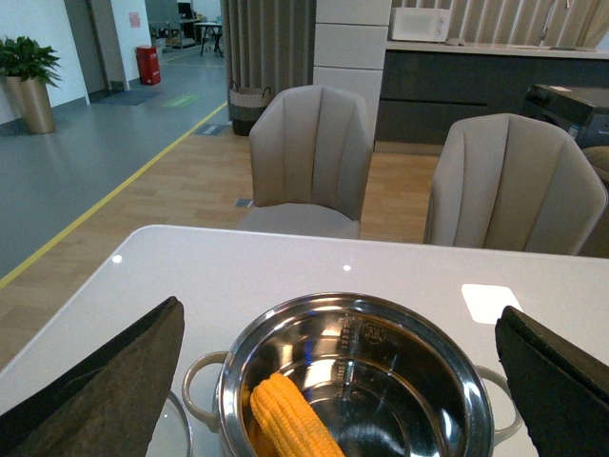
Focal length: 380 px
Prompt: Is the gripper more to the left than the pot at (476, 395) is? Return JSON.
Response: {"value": true}

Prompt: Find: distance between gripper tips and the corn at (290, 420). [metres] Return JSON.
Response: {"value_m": 0.277}

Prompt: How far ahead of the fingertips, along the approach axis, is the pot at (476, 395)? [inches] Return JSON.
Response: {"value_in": 5.7}

